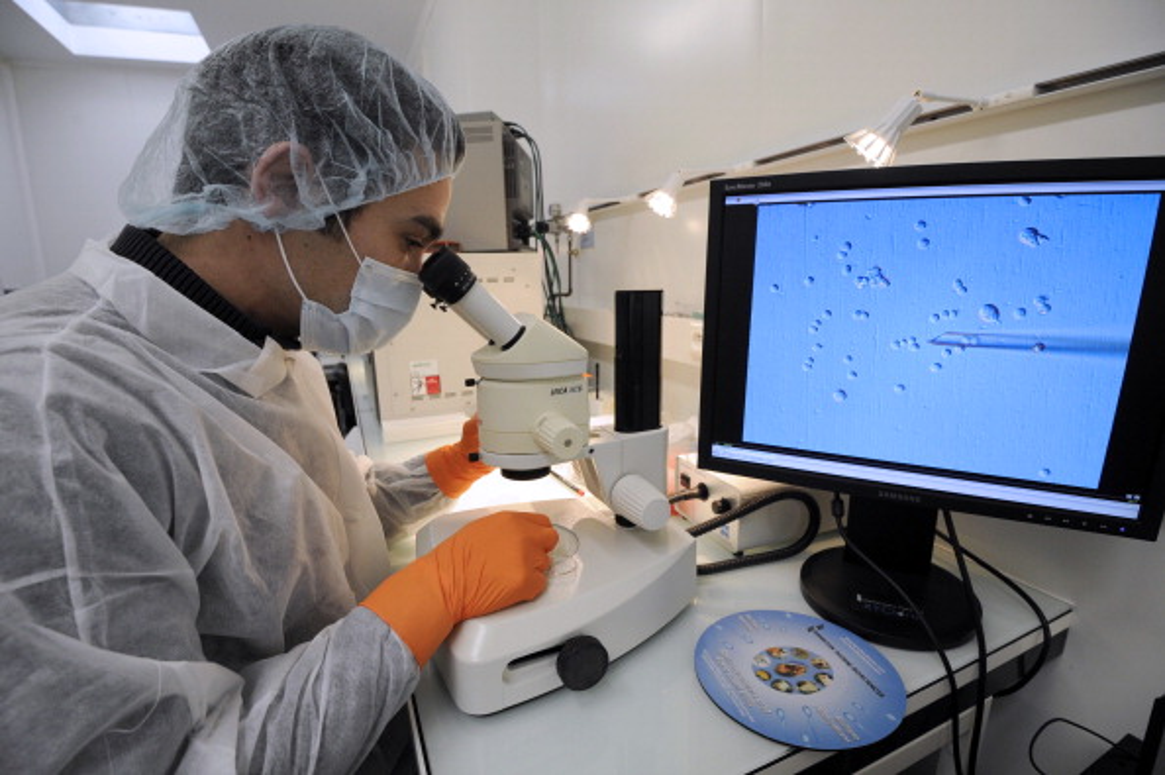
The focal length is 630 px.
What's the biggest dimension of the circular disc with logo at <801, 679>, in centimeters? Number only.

18.8

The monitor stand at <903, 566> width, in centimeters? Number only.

16.9

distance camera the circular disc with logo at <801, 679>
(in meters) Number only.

0.545

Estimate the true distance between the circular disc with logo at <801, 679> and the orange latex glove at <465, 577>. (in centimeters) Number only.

30.3

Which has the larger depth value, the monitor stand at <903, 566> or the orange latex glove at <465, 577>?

monitor stand

